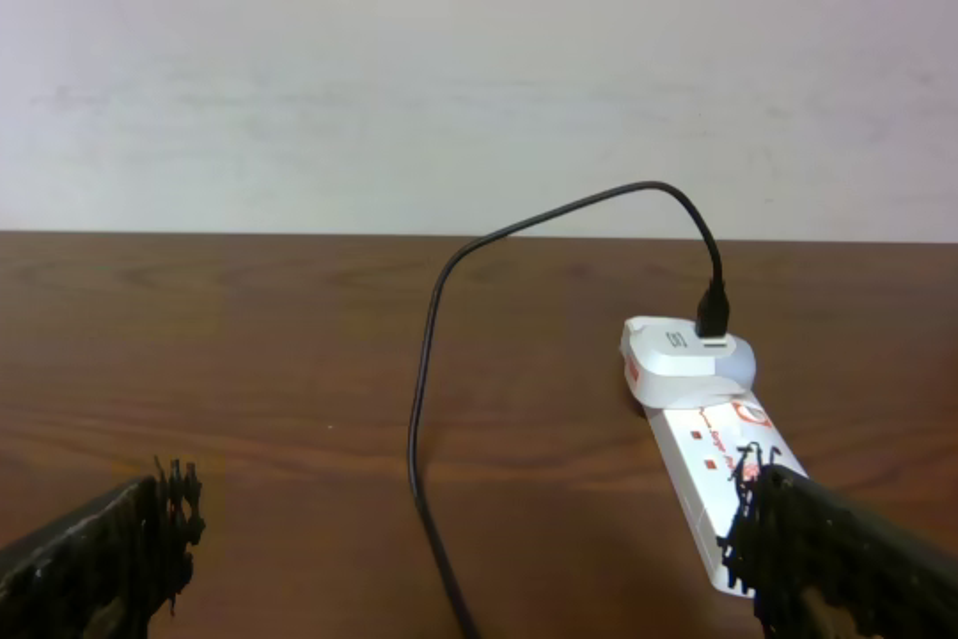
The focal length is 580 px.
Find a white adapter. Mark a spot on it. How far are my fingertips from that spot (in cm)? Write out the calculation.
Where the fingertips would meet: at (445, 528), depth ≈ 9.5 cm
White adapter: at (691, 373), depth ≈ 32.5 cm
Ahead = object depth − fingertip depth = 32.5 − 9.5 = 23.0 cm
Right of the fingertips ≈ 13.8 cm
Down from the fingertips ≈ -0.3 cm
Straight-line distance = √(ahead² + right² + down²) = √(23.0² + 13.8² + (-0.3)²) = 26.8 cm
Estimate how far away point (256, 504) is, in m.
0.309
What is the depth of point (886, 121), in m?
0.543
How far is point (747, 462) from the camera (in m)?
0.292
